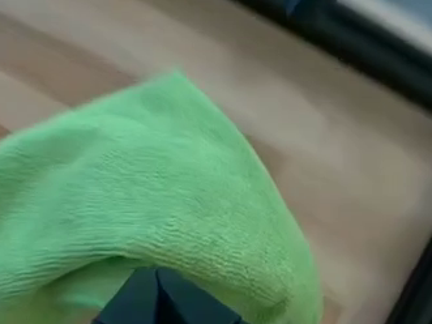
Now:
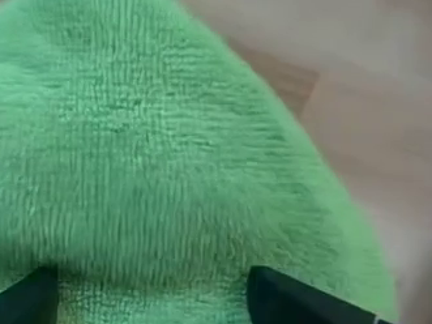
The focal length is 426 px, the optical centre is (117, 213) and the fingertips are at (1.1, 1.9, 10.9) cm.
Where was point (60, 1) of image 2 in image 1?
[153, 94]
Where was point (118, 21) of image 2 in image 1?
[177, 103]
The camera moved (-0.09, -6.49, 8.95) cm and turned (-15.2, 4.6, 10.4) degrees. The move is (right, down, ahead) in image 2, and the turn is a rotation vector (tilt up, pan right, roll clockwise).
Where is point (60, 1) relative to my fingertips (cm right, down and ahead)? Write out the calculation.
In image 1: (153, 94)
Lens distortion: small
Without the rotation = (153, 94) rotated by (15.2, -4.6, -10.4) degrees = (85, -42)
Disparity in y = -42 − 1 = -43 px
Pixels from centre = -42 − 213 = -255 px
Depth = (focal length × move down − pixels from centre × move ahead) / disparity = (426 × (-6.49) − (-255) × 8.95) / (-43) = (-2764.74 − (-2282.25)) / (-43) = -482.49 / (-43) = 11.2 cm
Right of the camera = (x − centre x) × depth / focal length = (60 − 117) × 11.2 / 426 = -1.5 cm
Down from the camera = (y − centre y) × depth / focal length = (1 − 213) × 11.2 / 426 = -5.6 cm
Offset = (right, down, depth) − fingertips = (-1.5, -5.6, 11.2) − (1.1, 1.9, 10.9) = (-2.6, -7.5, 0.3) cm
Between the fingers? no
